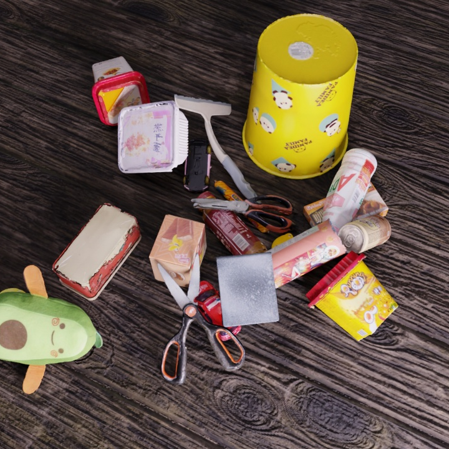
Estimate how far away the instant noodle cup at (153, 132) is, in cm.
116.1
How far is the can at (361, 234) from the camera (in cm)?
106.5
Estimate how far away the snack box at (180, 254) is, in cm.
106.0
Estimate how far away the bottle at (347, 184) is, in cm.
110.4
